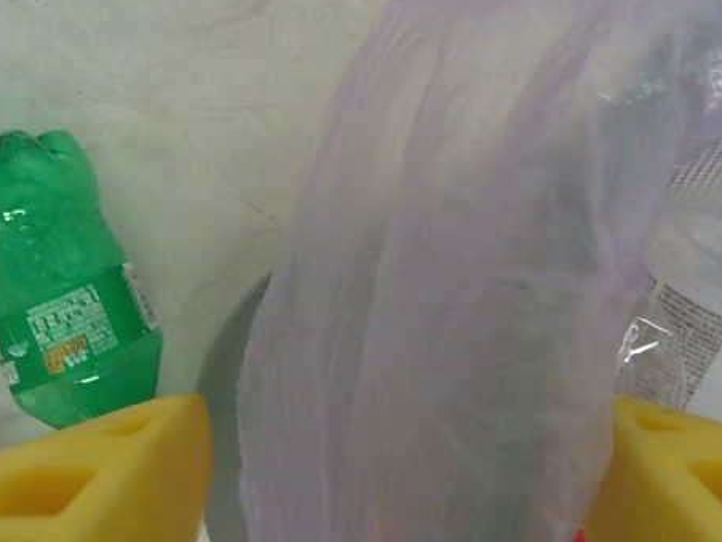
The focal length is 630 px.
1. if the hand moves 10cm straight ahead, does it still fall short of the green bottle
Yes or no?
Yes
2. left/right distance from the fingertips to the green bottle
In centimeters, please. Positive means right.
-13.5
